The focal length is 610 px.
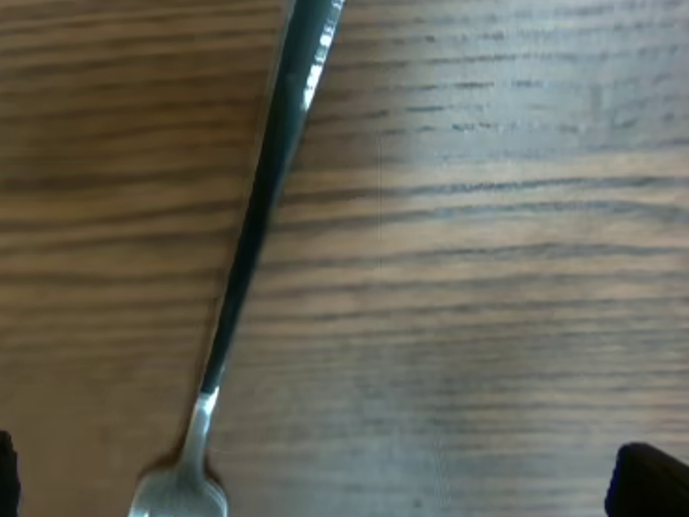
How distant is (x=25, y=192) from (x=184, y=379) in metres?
0.057

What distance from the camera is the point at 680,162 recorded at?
131 mm

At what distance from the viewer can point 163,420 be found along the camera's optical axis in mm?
149

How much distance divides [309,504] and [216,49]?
0.111m

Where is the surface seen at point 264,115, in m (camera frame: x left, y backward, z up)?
(0.017, -0.131, 0.031)

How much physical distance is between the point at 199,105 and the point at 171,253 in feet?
0.112

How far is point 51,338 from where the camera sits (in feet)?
0.474

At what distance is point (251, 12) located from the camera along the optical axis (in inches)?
4.94

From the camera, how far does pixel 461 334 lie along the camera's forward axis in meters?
0.142

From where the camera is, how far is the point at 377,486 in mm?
152

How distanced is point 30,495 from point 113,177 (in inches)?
3.48

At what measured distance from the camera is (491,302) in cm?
13.9

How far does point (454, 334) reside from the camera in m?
0.142

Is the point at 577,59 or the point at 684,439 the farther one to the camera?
the point at 684,439

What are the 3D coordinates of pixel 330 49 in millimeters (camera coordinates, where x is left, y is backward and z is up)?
(3, -127, 44)

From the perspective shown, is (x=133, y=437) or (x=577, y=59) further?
(x=133, y=437)

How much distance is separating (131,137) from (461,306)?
83 millimetres

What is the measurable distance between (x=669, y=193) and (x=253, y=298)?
3.70 inches

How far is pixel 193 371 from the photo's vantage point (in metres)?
0.146

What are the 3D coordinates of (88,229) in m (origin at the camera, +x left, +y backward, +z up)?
(0.059, -0.138, 0.007)
